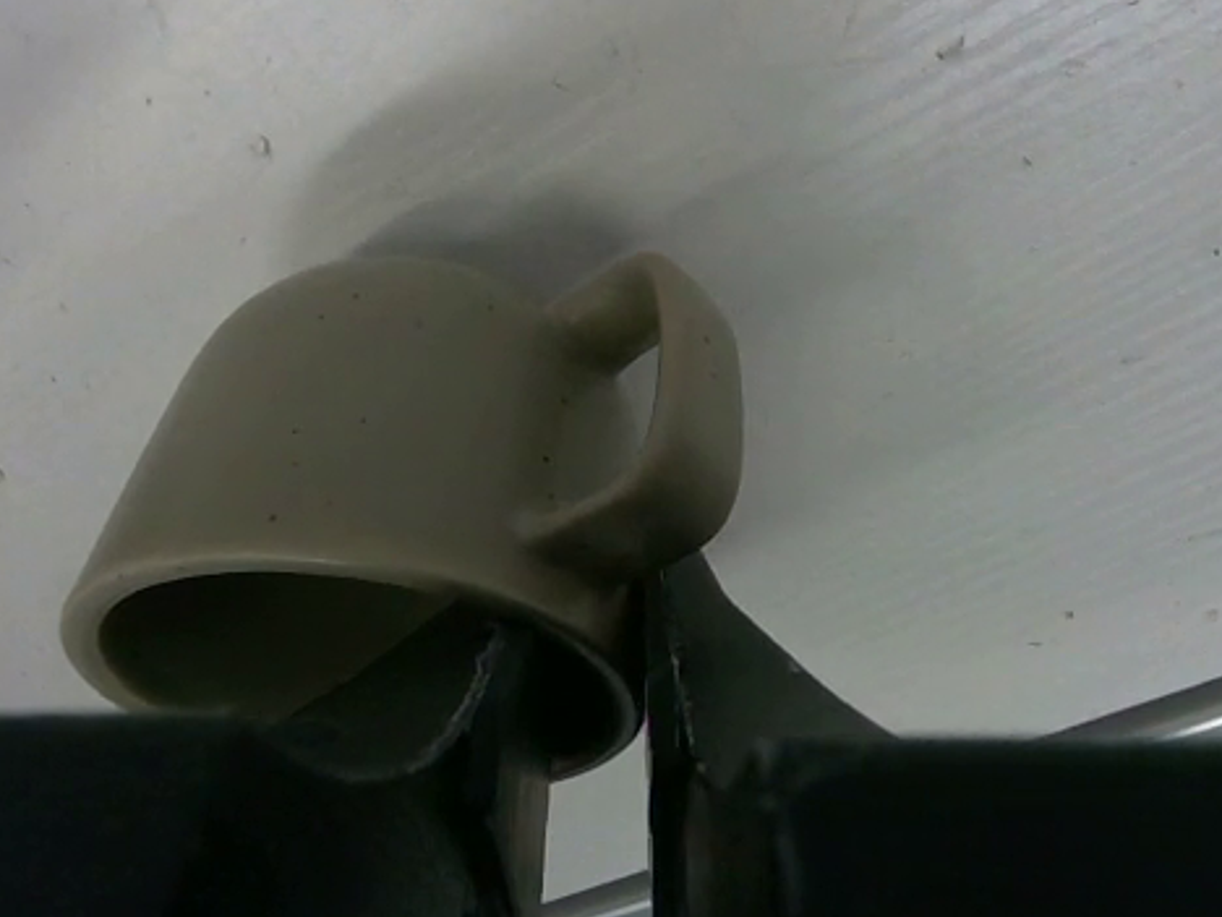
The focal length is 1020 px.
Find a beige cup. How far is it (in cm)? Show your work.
Pixel: (395, 442)
Opposite edges: (149, 441), (714, 532)
Size in pixels = sqrt((714 - 149)^2 + (532 - 441)^2) = 572 px
Real size: about 6.3 cm
Depth = focal length * real size / size in pixels = 1020 * 6.3 / 572 = 11.2 cm
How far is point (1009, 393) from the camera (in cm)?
15.5
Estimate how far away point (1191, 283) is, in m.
0.144
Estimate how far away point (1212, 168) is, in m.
0.135
